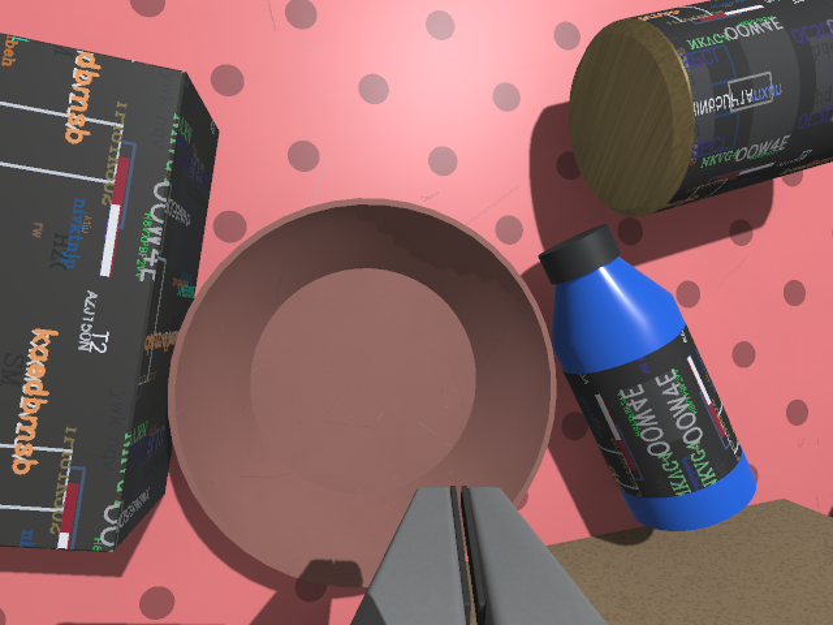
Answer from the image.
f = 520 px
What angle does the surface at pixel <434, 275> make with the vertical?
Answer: 34°.
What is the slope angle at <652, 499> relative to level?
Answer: 59°.
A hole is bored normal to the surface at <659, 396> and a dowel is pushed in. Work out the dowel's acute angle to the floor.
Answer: 73°.
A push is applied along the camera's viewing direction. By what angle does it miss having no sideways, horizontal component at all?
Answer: 10°.
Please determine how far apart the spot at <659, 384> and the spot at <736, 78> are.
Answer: 0.107 m.
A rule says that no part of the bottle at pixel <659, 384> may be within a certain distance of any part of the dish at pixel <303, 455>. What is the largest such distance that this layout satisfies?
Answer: 0.009 m.
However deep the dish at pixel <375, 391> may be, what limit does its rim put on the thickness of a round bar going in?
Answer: 0.134 m.
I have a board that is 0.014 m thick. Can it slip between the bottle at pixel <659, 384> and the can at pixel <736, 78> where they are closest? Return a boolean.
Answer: False
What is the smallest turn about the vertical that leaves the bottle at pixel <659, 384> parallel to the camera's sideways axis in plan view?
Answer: 63°.
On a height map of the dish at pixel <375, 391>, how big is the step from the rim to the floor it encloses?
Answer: 0.032 m.
